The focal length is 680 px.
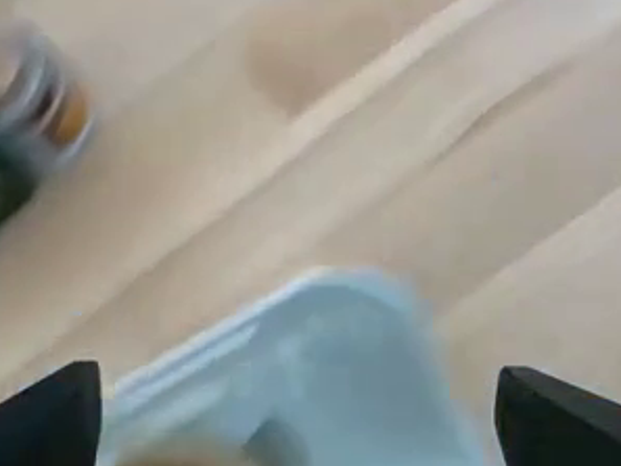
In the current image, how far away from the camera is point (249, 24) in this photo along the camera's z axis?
11.13 inches

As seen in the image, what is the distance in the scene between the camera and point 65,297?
0.880 ft

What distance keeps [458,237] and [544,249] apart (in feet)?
0.10

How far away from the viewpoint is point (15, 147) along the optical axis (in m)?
0.25

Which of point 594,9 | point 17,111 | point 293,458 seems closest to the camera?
point 17,111

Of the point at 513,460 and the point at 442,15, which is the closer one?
the point at 513,460

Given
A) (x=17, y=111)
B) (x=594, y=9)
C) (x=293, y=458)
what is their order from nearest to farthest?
(x=17, y=111) → (x=293, y=458) → (x=594, y=9)

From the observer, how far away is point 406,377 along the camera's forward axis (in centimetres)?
25.7

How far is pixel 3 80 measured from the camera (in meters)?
0.22

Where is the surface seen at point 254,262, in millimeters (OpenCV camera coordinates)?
(-23, 12, 269)

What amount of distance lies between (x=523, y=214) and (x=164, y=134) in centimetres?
14.4

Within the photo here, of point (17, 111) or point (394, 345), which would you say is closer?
point (17, 111)

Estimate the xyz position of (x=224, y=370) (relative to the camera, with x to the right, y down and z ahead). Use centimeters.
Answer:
(-3.4, 5.4, 26.1)

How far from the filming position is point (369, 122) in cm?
27.5

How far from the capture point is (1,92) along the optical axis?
22.3cm

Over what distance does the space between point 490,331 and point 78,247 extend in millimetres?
166

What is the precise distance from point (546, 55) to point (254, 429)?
0.598 feet

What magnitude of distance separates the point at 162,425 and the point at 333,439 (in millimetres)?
67

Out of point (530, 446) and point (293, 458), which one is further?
point (293, 458)

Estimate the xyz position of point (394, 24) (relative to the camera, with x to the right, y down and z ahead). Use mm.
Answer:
(32, -82, 281)

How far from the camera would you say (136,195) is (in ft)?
0.90

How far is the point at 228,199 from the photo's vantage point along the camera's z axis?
27.2 centimetres

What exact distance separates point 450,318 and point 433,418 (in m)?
0.04
